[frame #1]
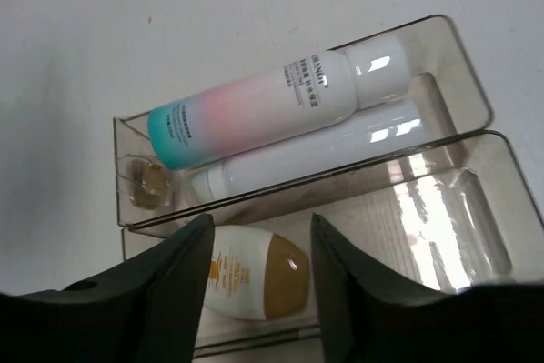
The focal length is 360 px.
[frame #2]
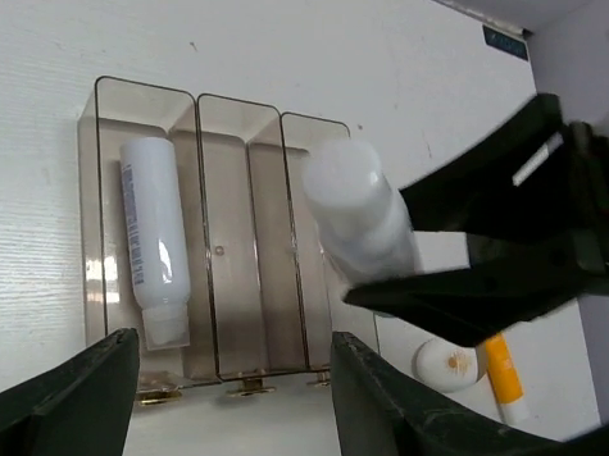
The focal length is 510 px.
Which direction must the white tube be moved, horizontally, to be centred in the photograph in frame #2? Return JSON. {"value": "right"}
